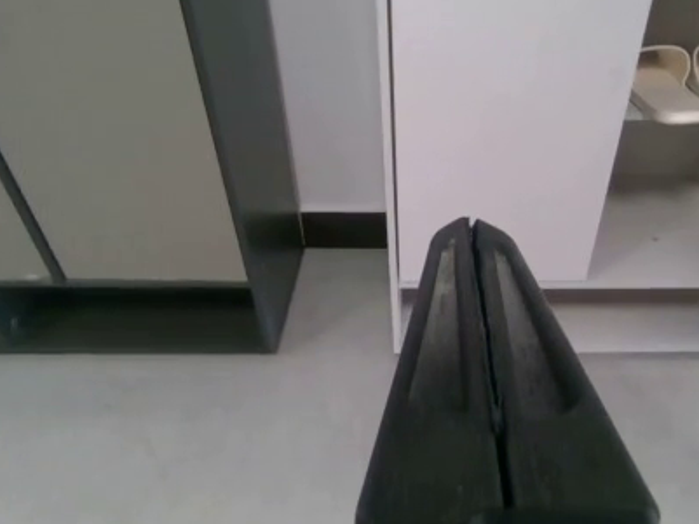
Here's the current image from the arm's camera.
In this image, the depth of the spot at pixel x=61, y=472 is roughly 78 cm.
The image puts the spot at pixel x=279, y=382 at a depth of 84 cm.
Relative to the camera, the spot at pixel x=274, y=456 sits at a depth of 76 cm.
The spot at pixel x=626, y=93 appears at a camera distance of 56 cm.
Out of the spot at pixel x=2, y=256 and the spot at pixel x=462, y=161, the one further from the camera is the spot at pixel x=2, y=256.
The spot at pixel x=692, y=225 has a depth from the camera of 80 cm.
